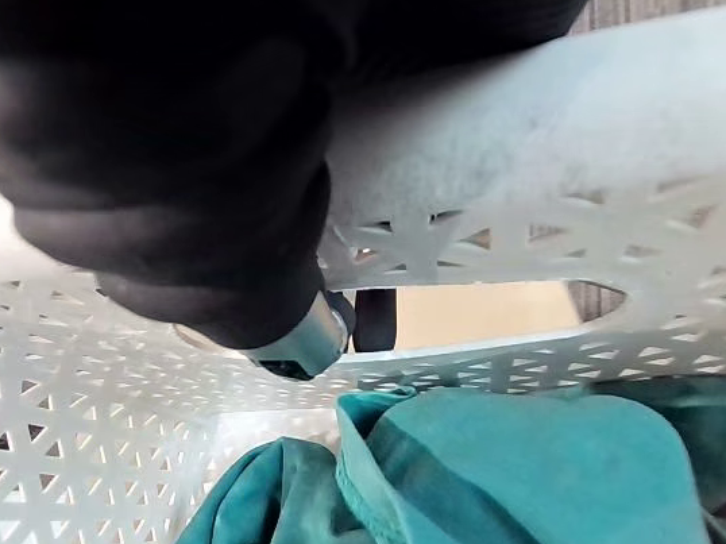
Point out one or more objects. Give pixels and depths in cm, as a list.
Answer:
- teal cloth [520,474]: 11.6 cm

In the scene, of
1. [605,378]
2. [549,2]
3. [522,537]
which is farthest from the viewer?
[605,378]

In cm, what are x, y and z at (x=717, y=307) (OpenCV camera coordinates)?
(8.5, 0.8, 9.6)

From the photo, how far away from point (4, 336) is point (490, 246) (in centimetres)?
16.8

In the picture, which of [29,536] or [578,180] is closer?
[578,180]

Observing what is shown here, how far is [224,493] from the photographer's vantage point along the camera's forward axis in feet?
0.591

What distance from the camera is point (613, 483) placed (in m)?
0.111

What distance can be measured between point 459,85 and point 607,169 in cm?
2.5

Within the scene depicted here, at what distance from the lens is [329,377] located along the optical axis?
0.580ft

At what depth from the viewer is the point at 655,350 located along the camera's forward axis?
12.3 centimetres

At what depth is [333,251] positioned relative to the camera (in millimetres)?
86

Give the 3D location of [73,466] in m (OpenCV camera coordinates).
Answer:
(-0.130, 0.087, 0.186)

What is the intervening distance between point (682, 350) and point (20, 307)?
0.661ft

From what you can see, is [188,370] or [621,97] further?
[188,370]

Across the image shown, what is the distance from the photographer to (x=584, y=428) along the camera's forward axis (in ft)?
0.399

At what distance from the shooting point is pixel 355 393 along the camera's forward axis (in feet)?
0.560

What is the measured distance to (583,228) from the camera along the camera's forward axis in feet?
0.235

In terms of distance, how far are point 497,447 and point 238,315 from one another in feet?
0.305
